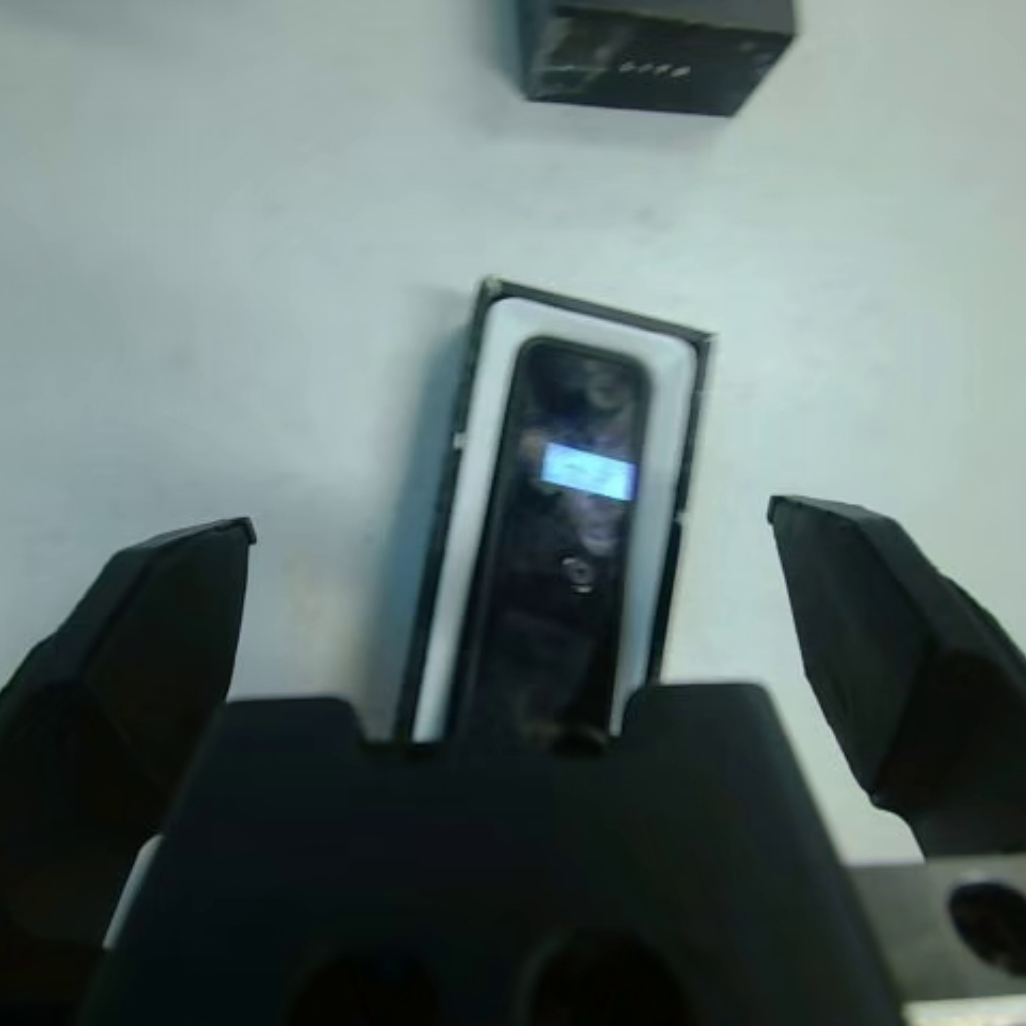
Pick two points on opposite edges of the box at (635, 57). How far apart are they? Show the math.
True size ~ 5.6 cm
Edges: (522, 57), (779, 57)
Apparent size = 779 - 522 = 257 px
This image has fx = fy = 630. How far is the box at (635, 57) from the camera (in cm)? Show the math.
Distance = focal length * true size / apparent size = 630 * 5.6 / 257 = 13.7 cm
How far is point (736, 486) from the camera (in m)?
0.155
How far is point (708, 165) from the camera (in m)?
0.155
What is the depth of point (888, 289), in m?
0.165
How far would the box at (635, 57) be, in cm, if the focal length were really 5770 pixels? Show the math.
Distance = focal length * true size / apparent size = 5770 * 5.6 / 257 = 125.7 cm
